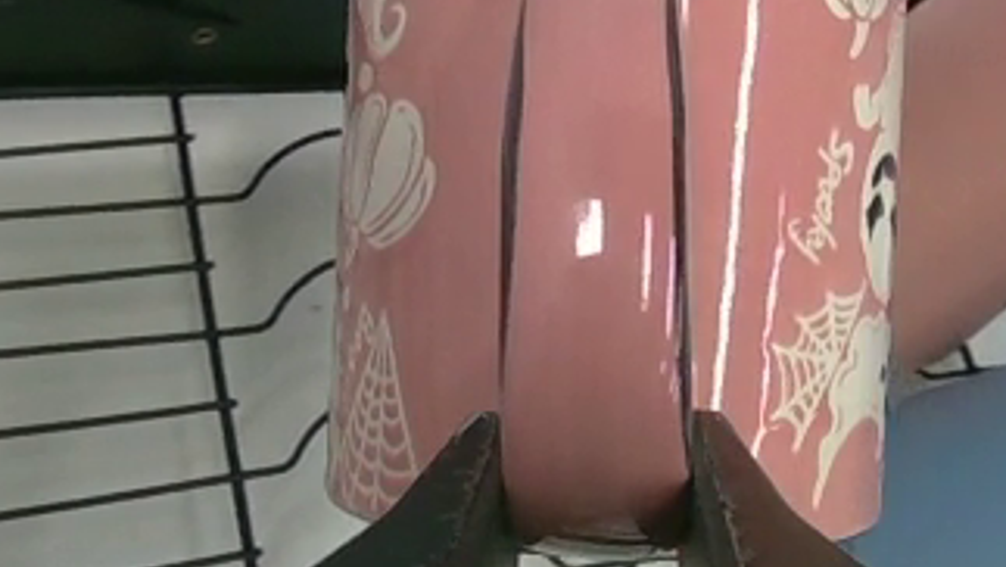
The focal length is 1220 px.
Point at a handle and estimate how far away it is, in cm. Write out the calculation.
Position in the image: (596, 334)
Opposite edges: (509, 130), (680, 130)
Span in pixels = 680 - 509 = 171 px
Real span ≈ 1.9 cm
Depth = focal length × real span / span in pixels = 1220 × 1.9 / 171 = 13.6 cm
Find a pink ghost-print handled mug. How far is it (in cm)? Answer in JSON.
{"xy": [618, 207], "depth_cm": 13.2}
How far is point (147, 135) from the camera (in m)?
0.301
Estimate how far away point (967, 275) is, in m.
0.308
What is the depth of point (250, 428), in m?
0.283
